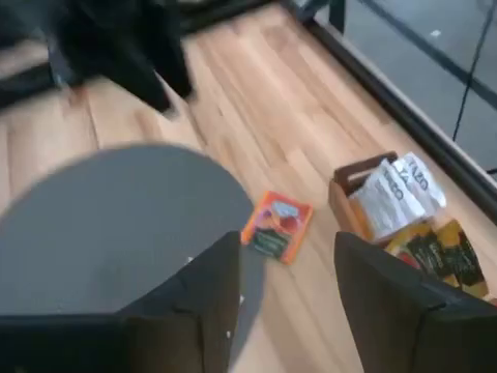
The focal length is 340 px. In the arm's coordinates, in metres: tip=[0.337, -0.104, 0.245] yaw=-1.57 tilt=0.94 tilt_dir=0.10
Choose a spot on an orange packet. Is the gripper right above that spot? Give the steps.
Orange packet: at (275, 228)
Where the gripper would land: (306, 352)
Error right in the image ≈ -0.026 m
Error up in the image ≈ 0.131 m
Image right, in the arm's axes = (cos(yaw), sin(yaw)) = (cos(-1.57), sin(-1.57)) = (0.001, -1.000)
Image up, in the arm's axes = (-sin(yaw), cos(yaw)) = (1.000, 0.001)
Move = error right · image right + error up · image up = -0.026 · (0.001, -1.000) + 0.131 · (1.000, 0.001) = (0.131, 0.026) m
Target = tip + move = (0.337, -0.104) + (0.131, 0.026) = (0.468, -0.078) m
Distance to move = √(0.131² + 0.026²) = 0.134 m
Lined up (within 0.02 m)? 0.134 ≥ 0.02, so no
